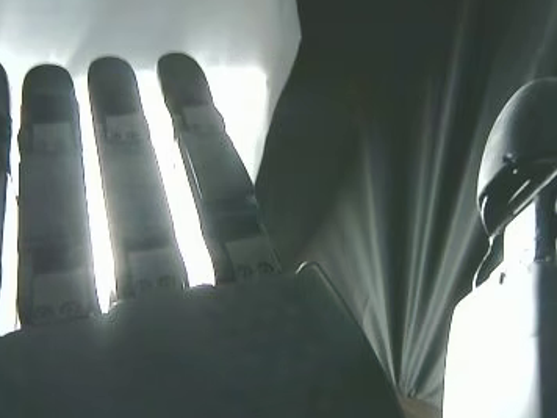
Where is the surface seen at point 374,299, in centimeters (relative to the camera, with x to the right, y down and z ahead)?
(17.9, 17.1, 94.3)

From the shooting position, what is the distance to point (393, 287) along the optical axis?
938 mm

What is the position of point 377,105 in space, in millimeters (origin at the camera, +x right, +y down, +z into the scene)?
(191, -200, 975)

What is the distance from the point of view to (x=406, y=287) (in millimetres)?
934

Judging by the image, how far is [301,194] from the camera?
0.98 metres

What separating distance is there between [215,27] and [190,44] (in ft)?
0.16

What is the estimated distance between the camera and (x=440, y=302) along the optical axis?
908 mm

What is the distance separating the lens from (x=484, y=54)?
3.284 feet

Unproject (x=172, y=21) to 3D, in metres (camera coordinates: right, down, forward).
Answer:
(-0.128, -0.227, 0.592)

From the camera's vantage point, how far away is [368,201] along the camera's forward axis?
3.188ft

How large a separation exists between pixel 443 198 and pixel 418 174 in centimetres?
6.5

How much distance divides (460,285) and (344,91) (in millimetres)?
416

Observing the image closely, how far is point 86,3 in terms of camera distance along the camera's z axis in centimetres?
49.5

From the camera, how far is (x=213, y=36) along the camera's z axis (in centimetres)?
65.6

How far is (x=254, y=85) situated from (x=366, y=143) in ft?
1.00

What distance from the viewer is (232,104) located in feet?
2.43
